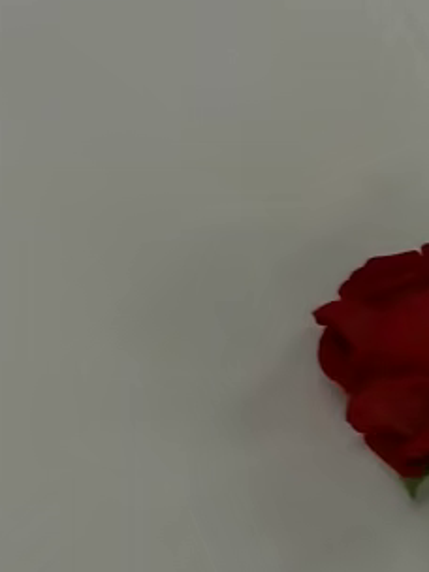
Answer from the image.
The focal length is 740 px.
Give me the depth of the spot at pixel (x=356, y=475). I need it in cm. 24.9 centimeters or so.
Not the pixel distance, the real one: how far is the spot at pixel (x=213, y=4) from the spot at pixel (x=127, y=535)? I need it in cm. Best guess: 20.2 centimeters.
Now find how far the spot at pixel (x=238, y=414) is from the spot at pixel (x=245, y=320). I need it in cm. roughly 3.4 centimeters
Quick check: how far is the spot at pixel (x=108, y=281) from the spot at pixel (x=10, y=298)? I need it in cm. About 3.3 centimeters, straight-line.
